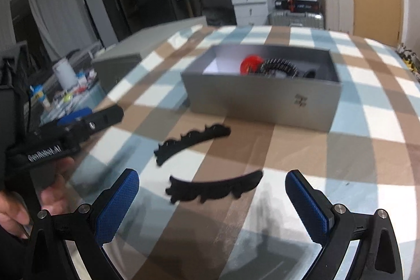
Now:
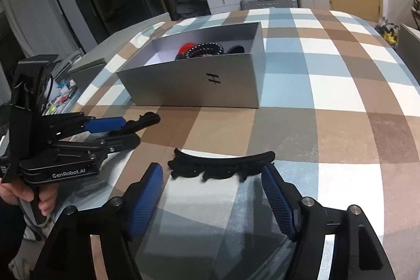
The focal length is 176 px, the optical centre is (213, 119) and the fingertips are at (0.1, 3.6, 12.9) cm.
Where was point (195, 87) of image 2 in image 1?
[274, 105]
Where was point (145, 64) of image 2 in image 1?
[205, 71]
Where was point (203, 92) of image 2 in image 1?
[280, 111]
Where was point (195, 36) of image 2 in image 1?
[259, 51]
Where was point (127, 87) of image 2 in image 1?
[189, 92]
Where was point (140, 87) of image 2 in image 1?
[205, 95]
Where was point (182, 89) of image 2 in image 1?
[259, 105]
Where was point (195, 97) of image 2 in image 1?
[269, 114]
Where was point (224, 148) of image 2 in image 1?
[306, 169]
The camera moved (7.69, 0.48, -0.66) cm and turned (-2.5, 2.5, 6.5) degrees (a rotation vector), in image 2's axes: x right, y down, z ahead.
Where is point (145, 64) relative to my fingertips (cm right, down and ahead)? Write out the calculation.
Match in image 1: (205, 71)
Lens distortion: too large to triangulate
Estimated depth: about 25.9 cm
Right of the camera: about -10.8 cm
Down from the camera: about -8.8 cm
Offset = (right, down, depth) - fingertips = (-10.8, -8.8, 25.9) - (0.1, 3.6, 12.9) = (-10.9, -12.4, 13.0) cm
Between the fingers? no
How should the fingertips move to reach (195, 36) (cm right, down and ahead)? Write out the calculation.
Match in image 1: (259, 51)
Lens distortion: too large to triangulate
Estimated depth: about 23.9 cm
Right of the camera: about -2.6 cm
Down from the camera: about -12.3 cm
Offset = (right, down, depth) - fingertips = (-2.6, -12.3, 23.9) - (0.1, 3.6, 12.9) = (-2.7, -15.9, 11.0) cm
Between the fingers? no
